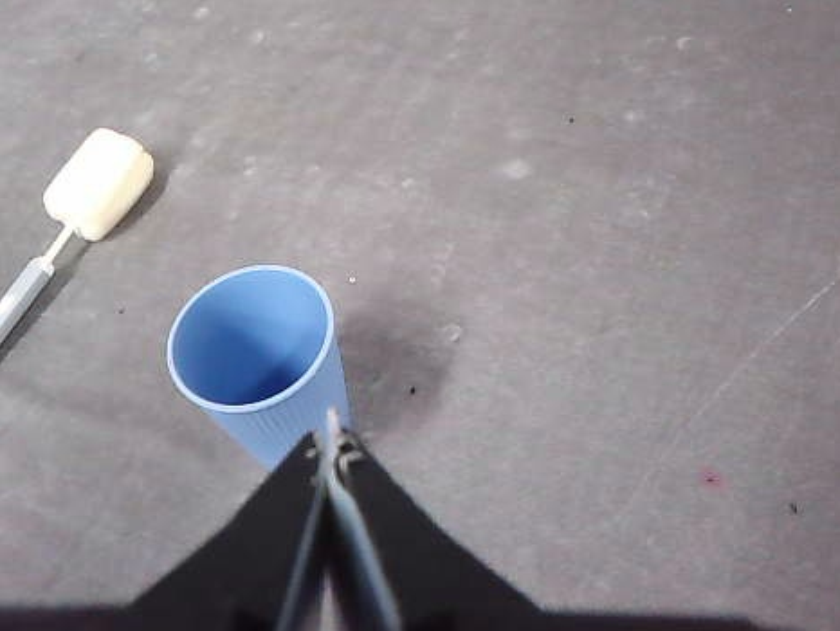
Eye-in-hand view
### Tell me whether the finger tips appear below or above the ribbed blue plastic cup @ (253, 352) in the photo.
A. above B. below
B. below

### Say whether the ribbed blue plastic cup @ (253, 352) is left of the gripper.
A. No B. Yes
B. Yes

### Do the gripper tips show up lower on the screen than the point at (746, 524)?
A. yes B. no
B. no

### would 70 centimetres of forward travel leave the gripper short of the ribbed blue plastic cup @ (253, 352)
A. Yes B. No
B. No

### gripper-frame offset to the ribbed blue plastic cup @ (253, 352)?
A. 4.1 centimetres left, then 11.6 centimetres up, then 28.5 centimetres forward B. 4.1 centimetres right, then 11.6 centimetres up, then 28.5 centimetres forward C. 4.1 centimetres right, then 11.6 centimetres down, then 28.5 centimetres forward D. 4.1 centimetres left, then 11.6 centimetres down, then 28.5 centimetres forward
D. 4.1 centimetres left, then 11.6 centimetres down, then 28.5 centimetres forward

